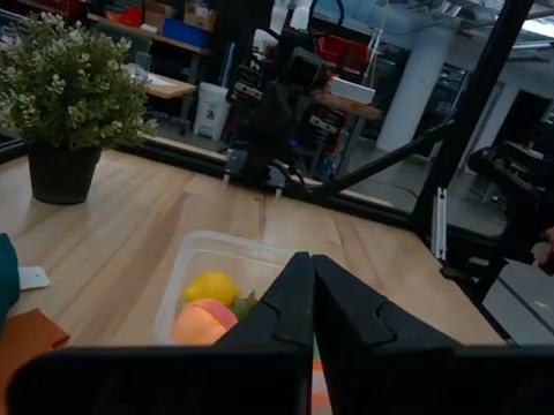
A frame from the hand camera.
1. I need the actual distance from the spot at pixel (119, 378) to the spot at pixel (88, 212), not the on-screen one. Answer in centimeters.
50.9 centimeters.
2. Give the depth of the spot at pixel (170, 149) relative to the camera. Answer in centimeters.
79.6 centimeters.
3. What's the range from the camera to the spot at pixel (119, 378) (centimeters)?
3.5 centimeters.
